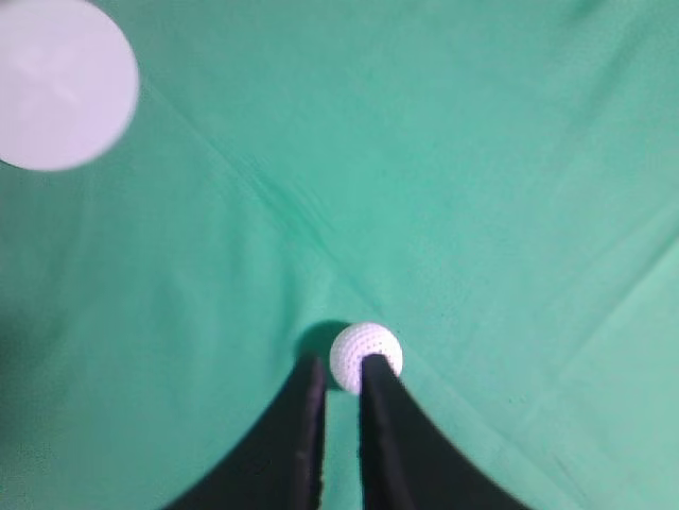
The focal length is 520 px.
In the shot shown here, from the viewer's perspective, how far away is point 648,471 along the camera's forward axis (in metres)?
0.29

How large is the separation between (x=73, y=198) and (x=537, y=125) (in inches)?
12.02

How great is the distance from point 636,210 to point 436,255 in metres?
0.12

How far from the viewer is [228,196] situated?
339 millimetres

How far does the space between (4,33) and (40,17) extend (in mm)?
27

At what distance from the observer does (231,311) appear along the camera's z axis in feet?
1.06

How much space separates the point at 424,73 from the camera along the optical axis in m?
0.35

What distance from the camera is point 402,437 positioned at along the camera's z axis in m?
0.08

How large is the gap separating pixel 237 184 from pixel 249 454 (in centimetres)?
27.8

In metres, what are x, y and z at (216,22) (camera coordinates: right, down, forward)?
(-0.087, -0.149, 0.366)

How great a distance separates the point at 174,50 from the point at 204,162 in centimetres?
8.5

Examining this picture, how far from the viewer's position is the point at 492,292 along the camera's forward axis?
31.5 cm

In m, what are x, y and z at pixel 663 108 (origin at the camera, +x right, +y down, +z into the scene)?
(0.203, -0.080, 0.331)

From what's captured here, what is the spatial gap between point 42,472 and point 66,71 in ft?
0.84

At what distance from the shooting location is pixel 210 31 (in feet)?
1.20

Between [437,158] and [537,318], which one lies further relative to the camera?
[437,158]

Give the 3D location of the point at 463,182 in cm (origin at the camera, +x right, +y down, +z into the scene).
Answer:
(7.7, -3.4, 33.1)

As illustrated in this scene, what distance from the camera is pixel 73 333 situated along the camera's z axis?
327 mm

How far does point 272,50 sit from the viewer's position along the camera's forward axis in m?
0.36

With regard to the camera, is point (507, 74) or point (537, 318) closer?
point (537, 318)
